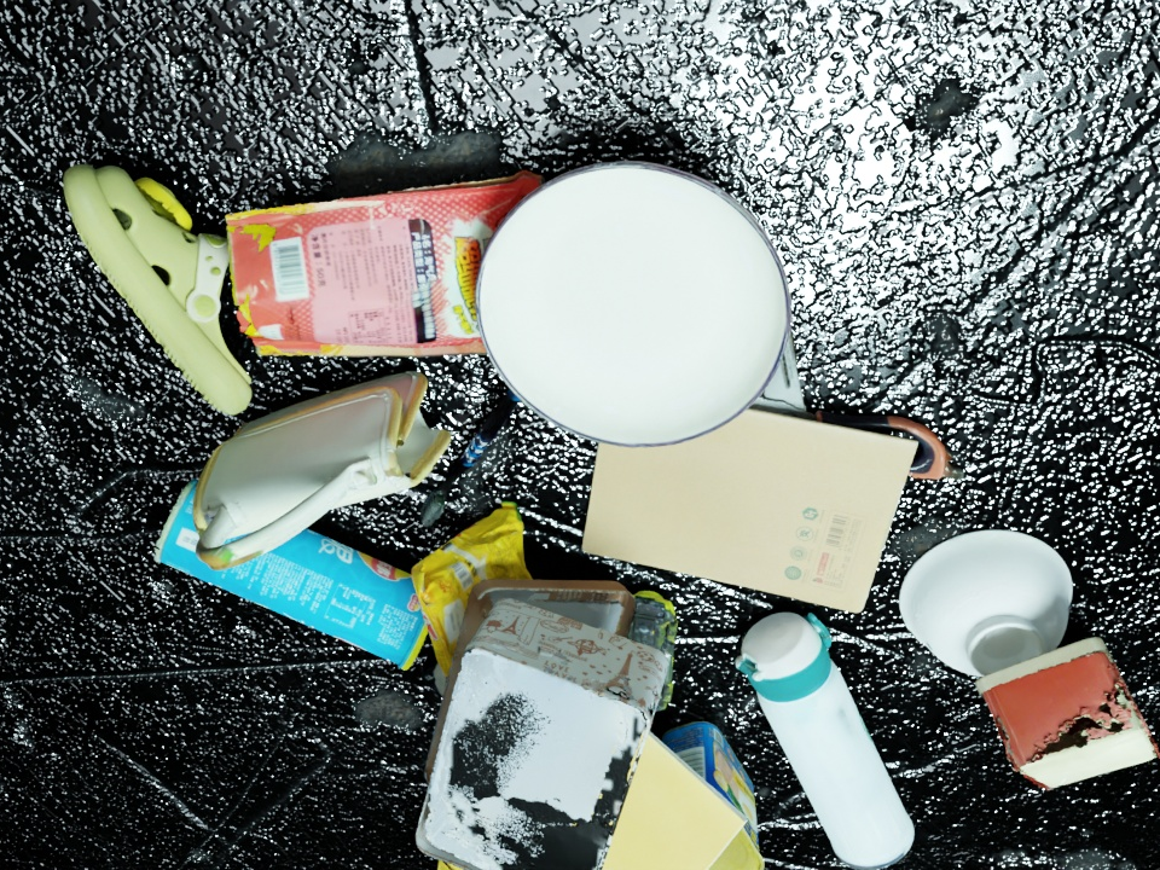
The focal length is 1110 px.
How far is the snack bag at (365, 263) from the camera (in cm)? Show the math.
Edge pixels: (226, 227), (540, 183)
Real size across the line of sight ≈ 20.8 cm
Apparent size = √((540 - 226)² + (227 - 183)²) = 317 px
Distance = focal length × real size / apparent size = 1110 × 20.8 / 317 = 72.8 cm
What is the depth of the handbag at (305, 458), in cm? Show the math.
Edge pixels: (196, 546), (450, 434)
Real size across the line of sight ≈ 18.5 cm
Apparent size = √((450 - 196)² + (546 - 434)²) = 278 px
Distance = focal length × real size / apparent size = 1110 × 18.5 / 278 = 73.9 cm
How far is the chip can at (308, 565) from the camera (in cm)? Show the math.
Edge pixels: (166, 520), (427, 634)
Real size across the line of sight ≈ 21.8 cm
Apparent size = √((427 - 166)² + (634 - 520)²) = 285 px
Distance = focal length × real size / apparent size = 1110 × 21.8 / 285 = 84.9 cm
